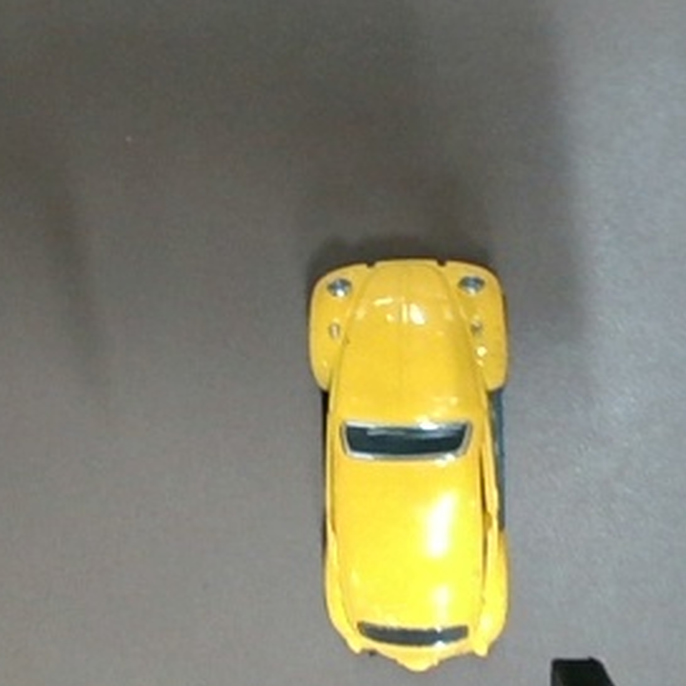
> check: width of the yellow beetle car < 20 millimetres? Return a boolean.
False
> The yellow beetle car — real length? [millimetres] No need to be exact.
95
